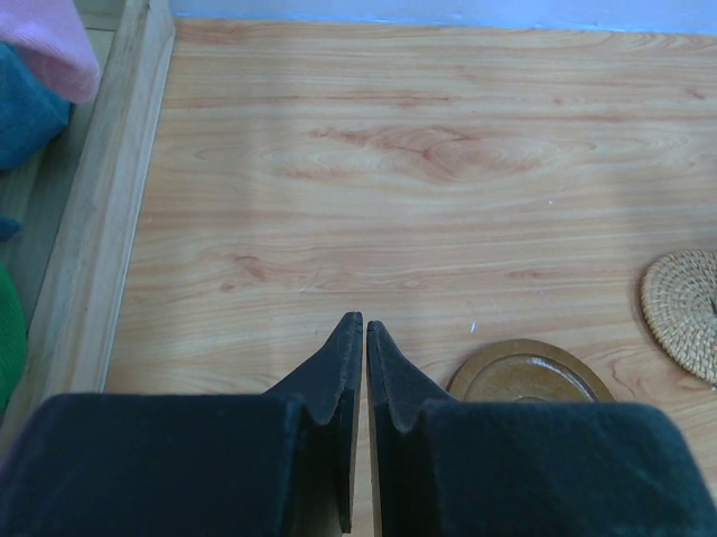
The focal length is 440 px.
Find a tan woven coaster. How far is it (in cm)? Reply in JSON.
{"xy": [678, 293], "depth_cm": 30.4}
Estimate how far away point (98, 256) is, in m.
0.225
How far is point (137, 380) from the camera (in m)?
0.238
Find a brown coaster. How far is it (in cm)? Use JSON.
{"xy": [517, 369], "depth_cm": 26.4}
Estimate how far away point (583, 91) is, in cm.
39.3
